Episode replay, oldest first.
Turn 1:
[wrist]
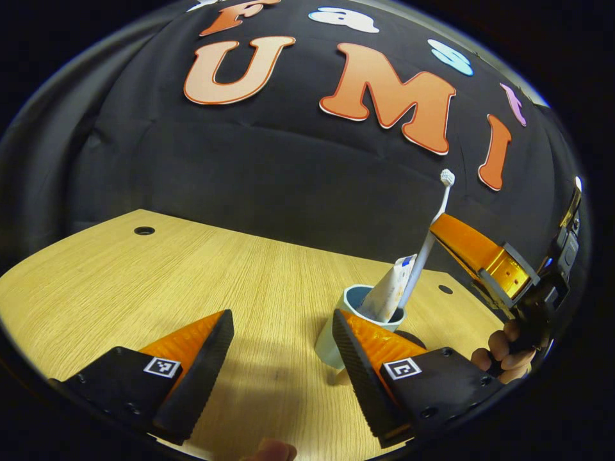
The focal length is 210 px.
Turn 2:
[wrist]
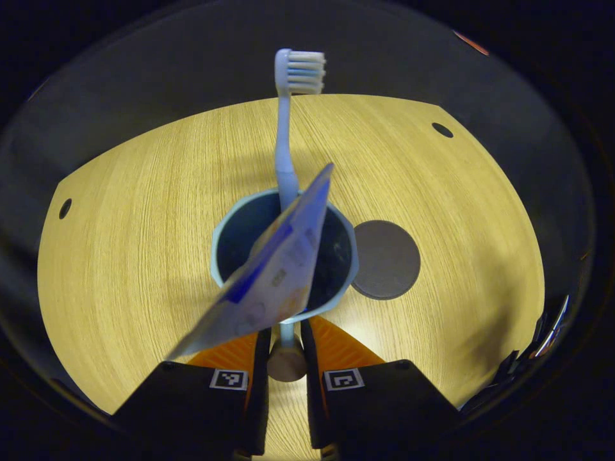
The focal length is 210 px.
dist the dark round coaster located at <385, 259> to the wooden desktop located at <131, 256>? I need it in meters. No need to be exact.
0.30 meters

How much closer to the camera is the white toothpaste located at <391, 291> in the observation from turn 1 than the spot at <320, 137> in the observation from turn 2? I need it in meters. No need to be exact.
0.11 meters

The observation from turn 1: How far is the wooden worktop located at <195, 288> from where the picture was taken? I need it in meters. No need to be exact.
0.30 meters

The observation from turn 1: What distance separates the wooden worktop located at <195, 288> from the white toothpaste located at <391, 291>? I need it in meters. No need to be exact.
0.30 meters

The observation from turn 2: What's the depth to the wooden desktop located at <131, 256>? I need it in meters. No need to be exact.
0.18 meters

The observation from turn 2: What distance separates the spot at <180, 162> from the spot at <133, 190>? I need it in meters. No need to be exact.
0.09 meters

